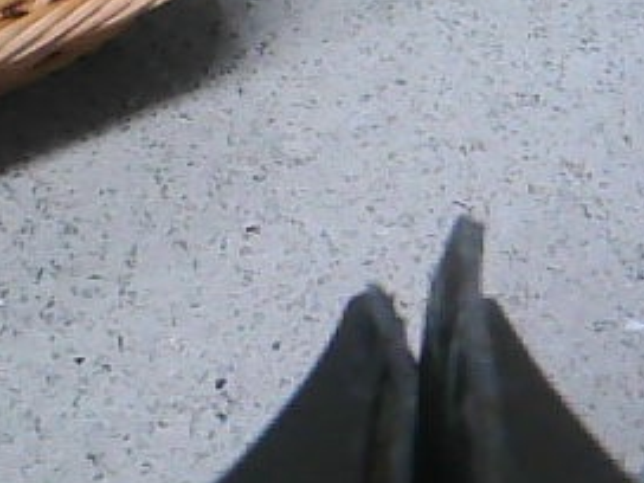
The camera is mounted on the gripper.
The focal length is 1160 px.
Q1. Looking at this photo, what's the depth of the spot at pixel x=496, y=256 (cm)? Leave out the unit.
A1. 30.4

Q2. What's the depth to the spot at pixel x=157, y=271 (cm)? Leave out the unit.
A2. 30.5

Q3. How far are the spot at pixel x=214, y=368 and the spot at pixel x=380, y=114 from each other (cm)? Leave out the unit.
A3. 8.4

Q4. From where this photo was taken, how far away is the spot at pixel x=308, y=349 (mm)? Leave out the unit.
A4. 295

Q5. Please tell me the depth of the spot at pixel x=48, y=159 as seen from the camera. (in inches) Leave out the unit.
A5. 12.6

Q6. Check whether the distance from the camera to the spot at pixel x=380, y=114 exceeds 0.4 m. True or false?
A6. false

